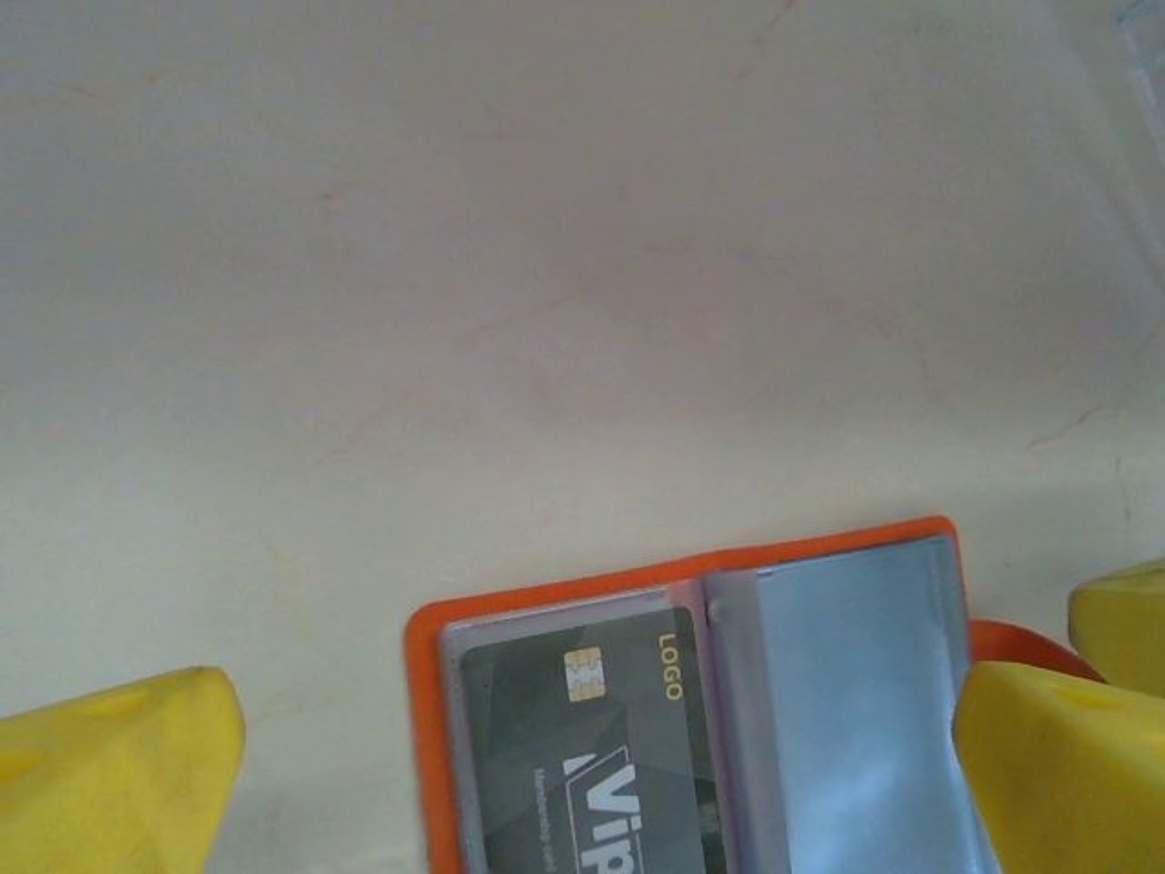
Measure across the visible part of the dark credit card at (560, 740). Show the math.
Actual size ≈ 5.7 cm
Edge pixels: (455, 750), (707, 728)
Size in the image = √((707 - 455)² + (750 - 728)²) = 253 px
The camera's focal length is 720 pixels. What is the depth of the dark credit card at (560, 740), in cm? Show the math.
Distance = focal length · actual size / size in the image = 720 · 5.7 / 253 = 16.2 cm
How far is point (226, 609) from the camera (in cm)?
14.7
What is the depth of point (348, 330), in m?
0.16
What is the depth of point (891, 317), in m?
0.20
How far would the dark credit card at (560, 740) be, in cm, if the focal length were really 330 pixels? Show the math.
Distance = focal length · actual size / size in the image = 330 · 5.7 / 253 = 7.4 cm
